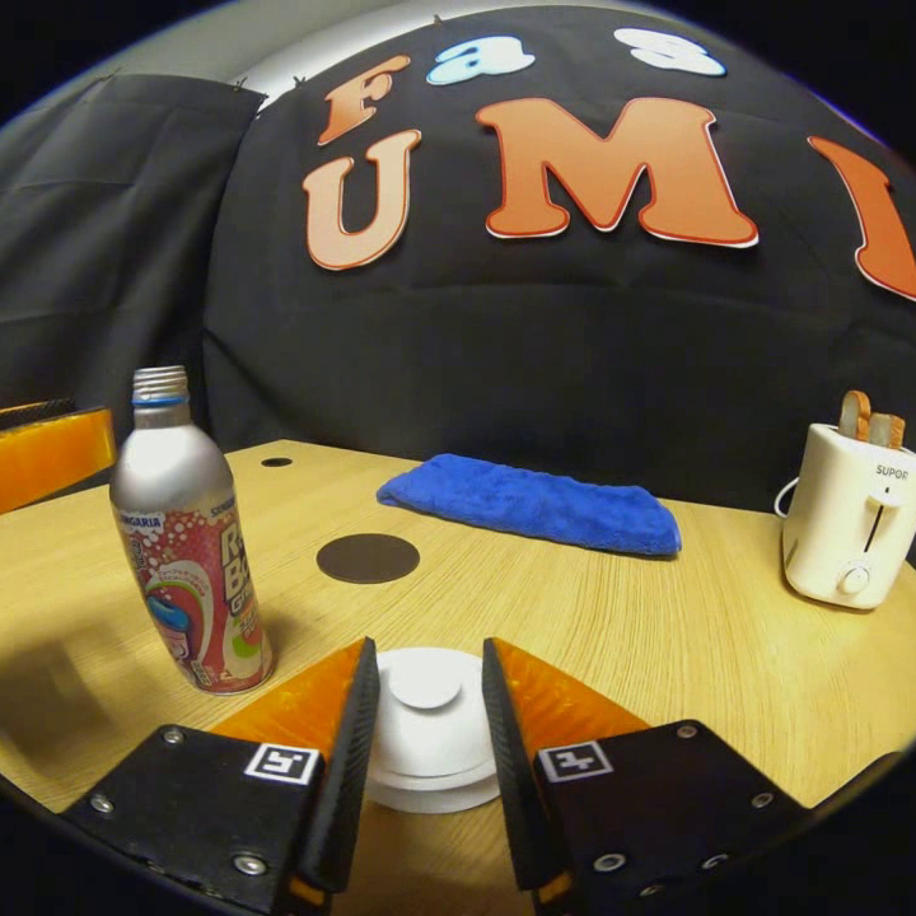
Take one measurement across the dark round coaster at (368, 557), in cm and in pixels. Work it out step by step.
Actual size ≈ 9.2 cm
Edge pixels: (316, 558), (419, 558)
Size in pixels = 419 - 316 = 103 px
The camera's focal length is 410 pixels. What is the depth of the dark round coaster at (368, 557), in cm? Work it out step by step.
Distance = focal length * actual size / size in pixels = 410 * 9.2 / 103 = 36.6 cm
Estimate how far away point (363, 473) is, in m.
0.586
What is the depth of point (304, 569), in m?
0.328
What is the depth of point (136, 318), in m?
0.692
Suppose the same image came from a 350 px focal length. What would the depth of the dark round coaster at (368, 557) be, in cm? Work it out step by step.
Distance = focal length * actual size / size in pixels = 350 * 9.2 / 103 = 31.3 cm
